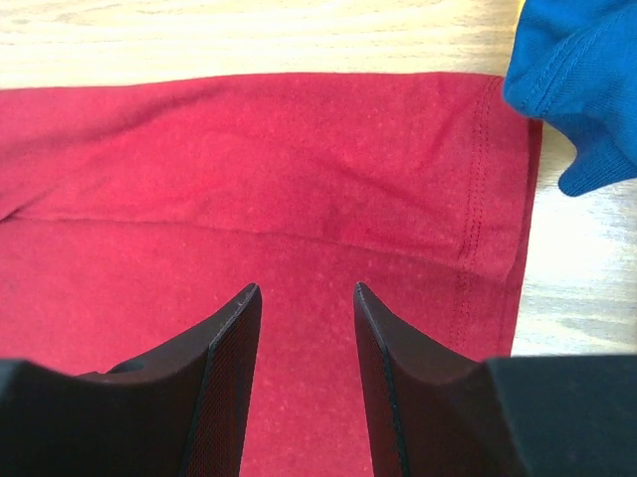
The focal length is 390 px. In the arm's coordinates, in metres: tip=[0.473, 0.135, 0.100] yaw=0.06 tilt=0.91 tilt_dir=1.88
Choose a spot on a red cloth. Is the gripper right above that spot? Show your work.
Red cloth: at (153, 198)
Spot straight below the gripper: (352, 274)
Error right in the image ≈ -0.136 m
Error up in the image ≈ 0.049 m
Image right, in the arm's axes = (cos(yaw), sin(yaw)) = (cos(0.06), sin(0.06)) = (0.998, 0.060)
Image up, in the arm's axes = (-sin(yaw), cos(yaw)) = (-0.060, 0.998)
Move = error right · image right + error up · image up = -0.136 · (0.998, 0.060) + 0.049 · (-0.060, 0.998) = (-0.139, 0.041) m
Target = tip + move = (0.473, 0.135) + (-0.139, 0.041) = (0.334, 0.176) m
Length of the move = √((-0.139)² + 0.041²) = 0.145 m
Lined up (within 0.02 m)? 0.145 ≥ 0.02, so no
